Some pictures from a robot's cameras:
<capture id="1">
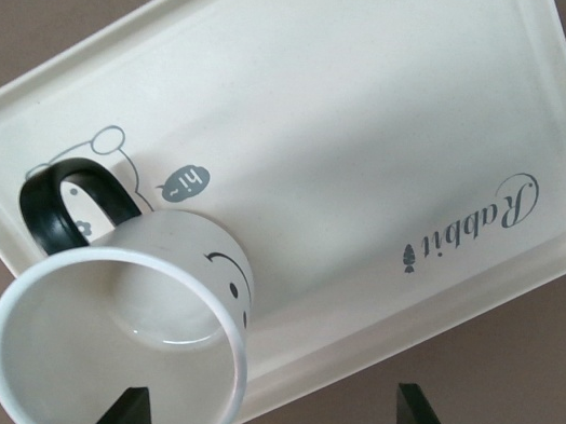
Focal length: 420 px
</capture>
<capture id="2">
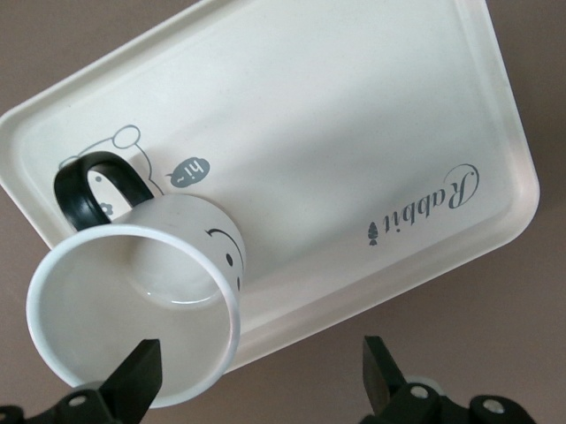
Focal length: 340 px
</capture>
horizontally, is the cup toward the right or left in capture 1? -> Left
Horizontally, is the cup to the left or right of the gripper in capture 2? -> Left
